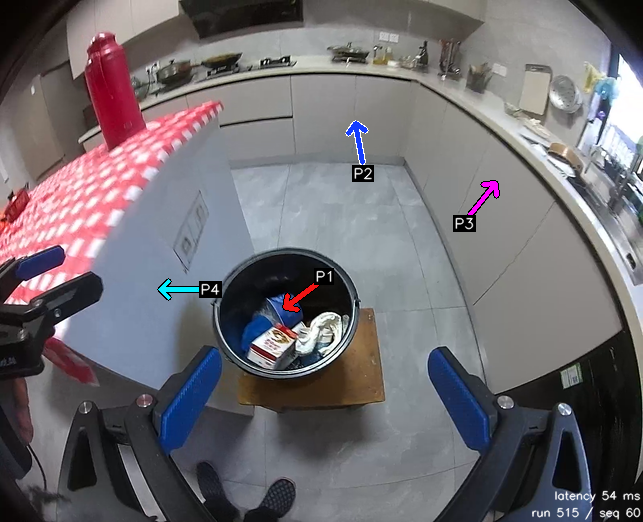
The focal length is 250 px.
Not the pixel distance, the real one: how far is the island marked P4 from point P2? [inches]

Somewhere around 67.4 inches.

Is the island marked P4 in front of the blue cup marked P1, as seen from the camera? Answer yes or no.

yes

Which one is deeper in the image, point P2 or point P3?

Point P2 is deeper.

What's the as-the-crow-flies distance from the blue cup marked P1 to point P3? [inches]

I'd say 36.6 inches.

